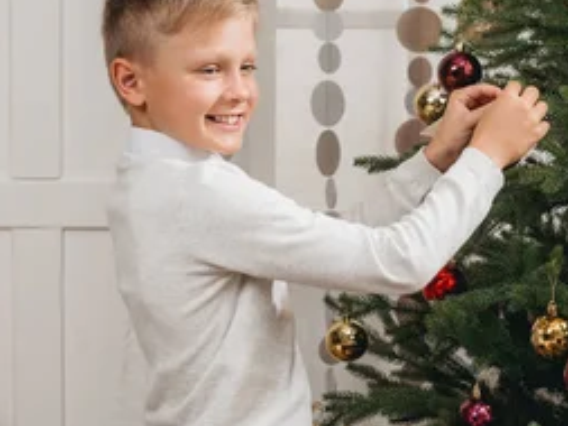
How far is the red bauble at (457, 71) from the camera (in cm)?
229.1
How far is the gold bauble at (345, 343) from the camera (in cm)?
247.5
